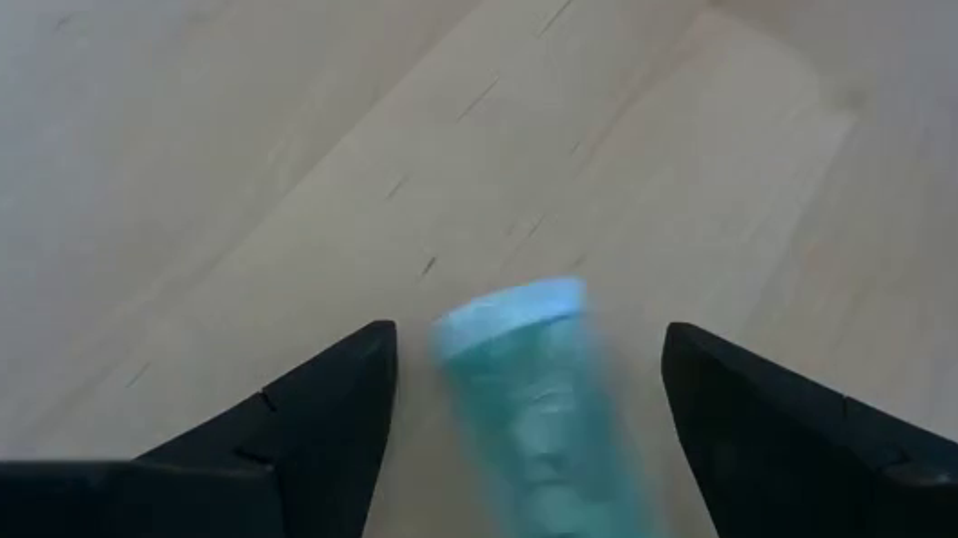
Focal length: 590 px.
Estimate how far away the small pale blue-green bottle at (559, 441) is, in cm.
11.2
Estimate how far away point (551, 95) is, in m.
0.14
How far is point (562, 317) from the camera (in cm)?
11.4
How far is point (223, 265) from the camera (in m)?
0.12
